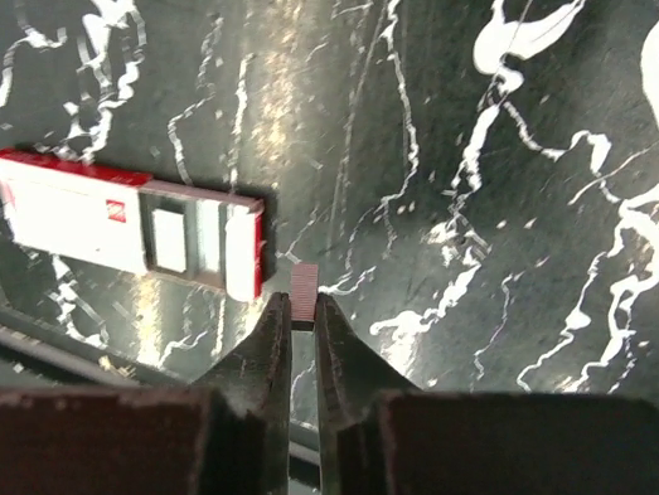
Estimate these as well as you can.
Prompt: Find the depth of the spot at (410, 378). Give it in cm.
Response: The estimated depth of the spot at (410, 378) from the camera is 8.5 cm.

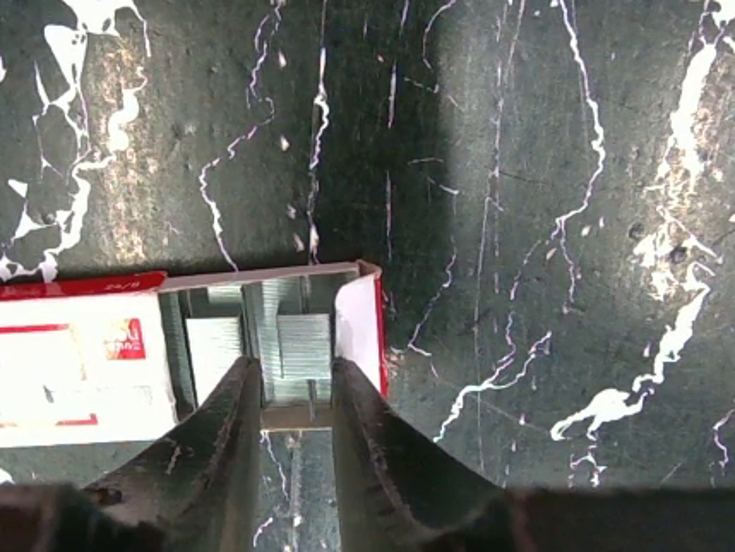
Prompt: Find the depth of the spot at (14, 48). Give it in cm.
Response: The estimated depth of the spot at (14, 48) from the camera is 13.6 cm.

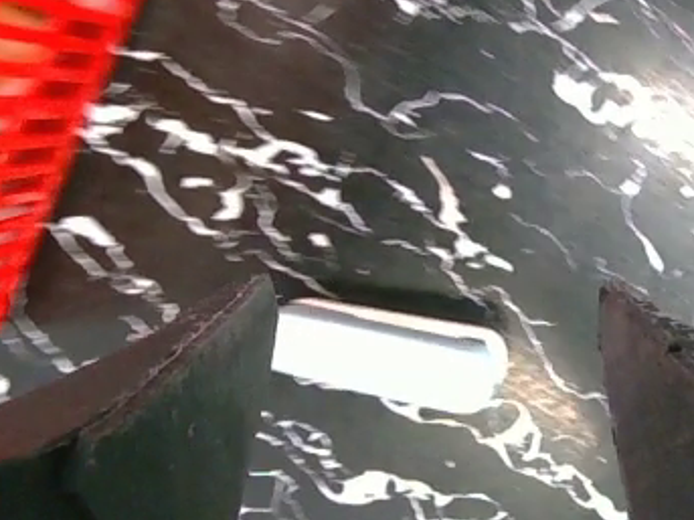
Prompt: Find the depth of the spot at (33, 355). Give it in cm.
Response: The estimated depth of the spot at (33, 355) from the camera is 43.2 cm.

